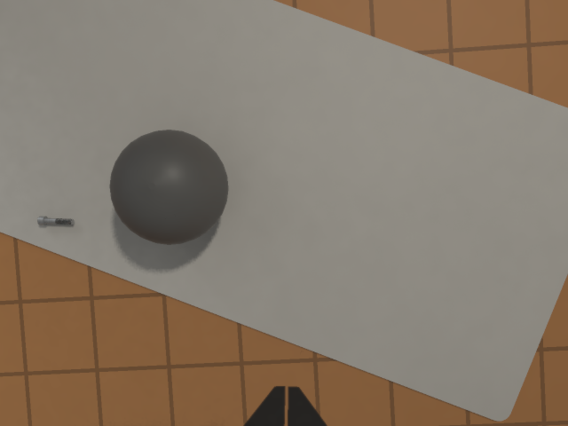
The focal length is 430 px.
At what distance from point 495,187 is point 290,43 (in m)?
0.163

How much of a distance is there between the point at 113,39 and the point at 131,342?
0.202 meters

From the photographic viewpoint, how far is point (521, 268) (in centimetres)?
28.2

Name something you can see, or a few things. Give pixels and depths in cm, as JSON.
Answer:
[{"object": "ball", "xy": [169, 186], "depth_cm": 22.1}, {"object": "bolt", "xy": [55, 221], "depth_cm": 28.6}]

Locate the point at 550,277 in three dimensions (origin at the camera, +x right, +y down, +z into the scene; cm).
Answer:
(17.3, 4.2, 28.1)

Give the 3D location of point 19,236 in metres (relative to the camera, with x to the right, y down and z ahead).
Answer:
(-0.179, 0.016, 0.292)

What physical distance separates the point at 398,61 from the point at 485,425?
247 millimetres

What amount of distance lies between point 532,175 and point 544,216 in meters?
0.028

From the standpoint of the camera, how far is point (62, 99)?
0.288 m

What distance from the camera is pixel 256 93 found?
283 millimetres

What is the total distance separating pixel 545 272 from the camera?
281 mm

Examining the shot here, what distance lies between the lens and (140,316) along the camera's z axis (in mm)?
293

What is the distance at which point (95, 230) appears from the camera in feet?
0.952

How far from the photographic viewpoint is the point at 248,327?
11.45 inches

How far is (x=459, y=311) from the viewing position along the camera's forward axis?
28.4 cm
